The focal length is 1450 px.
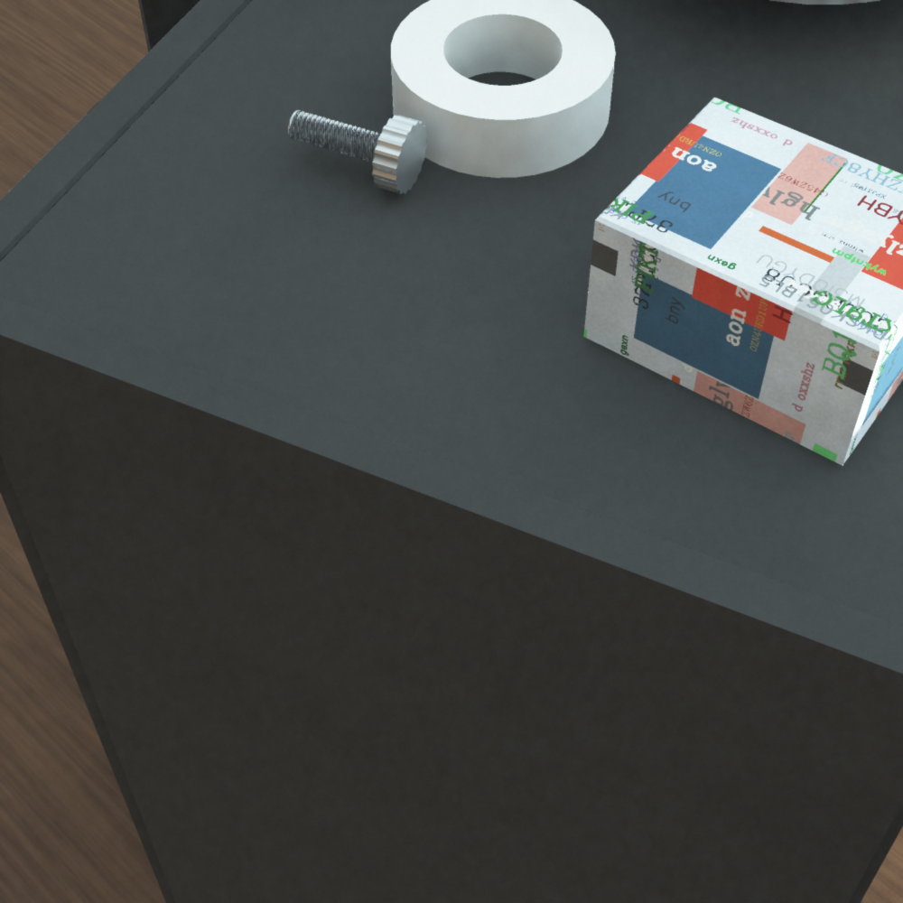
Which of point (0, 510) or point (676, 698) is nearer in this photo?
point (676, 698)

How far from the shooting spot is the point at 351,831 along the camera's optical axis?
48.1cm

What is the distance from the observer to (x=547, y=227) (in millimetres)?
371

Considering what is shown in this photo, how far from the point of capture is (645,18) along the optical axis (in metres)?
0.428

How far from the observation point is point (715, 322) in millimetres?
315

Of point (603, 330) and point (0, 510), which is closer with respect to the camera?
point (603, 330)

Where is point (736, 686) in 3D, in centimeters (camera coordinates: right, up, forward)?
(6.2, -5.2, 31.7)

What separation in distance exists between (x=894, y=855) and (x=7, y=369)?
2.119 ft

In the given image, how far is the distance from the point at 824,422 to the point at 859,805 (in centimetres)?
8.9

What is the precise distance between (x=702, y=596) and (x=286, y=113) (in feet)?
0.615

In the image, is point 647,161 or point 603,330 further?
point 647,161

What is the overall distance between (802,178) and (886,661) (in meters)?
0.109

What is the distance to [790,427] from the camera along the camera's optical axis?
322 millimetres

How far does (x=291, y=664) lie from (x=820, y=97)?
0.218 m

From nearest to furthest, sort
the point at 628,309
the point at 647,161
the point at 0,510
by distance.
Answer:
1. the point at 628,309
2. the point at 647,161
3. the point at 0,510

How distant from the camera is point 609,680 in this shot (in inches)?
13.31

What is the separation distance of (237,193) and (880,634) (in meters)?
0.197

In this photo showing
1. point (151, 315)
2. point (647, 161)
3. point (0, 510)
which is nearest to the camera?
point (151, 315)

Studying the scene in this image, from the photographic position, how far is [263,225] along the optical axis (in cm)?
37.2

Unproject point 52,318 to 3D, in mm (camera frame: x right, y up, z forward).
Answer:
(-97, 32, 350)

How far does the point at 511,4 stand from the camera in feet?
1.312

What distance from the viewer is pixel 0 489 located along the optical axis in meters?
0.425

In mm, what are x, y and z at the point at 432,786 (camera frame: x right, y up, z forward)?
(-6, -99, 426)
